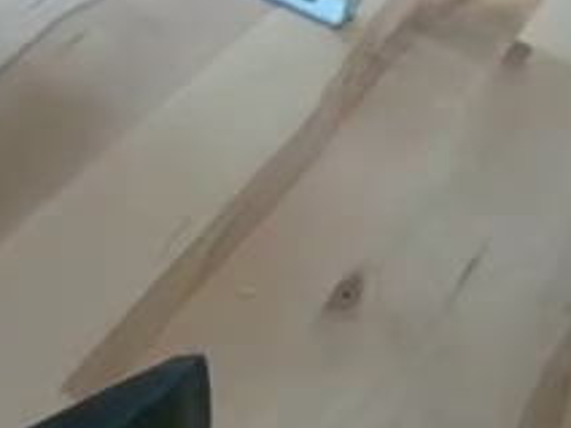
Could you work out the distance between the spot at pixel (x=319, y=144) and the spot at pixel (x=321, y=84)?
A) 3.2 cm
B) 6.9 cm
A) 3.2 cm
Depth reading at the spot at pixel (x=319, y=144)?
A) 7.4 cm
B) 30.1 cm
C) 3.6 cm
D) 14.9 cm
B) 30.1 cm
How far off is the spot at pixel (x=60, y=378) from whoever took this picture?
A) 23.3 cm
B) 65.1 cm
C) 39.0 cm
A) 23.3 cm
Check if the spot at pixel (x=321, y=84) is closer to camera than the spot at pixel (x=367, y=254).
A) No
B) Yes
A) No
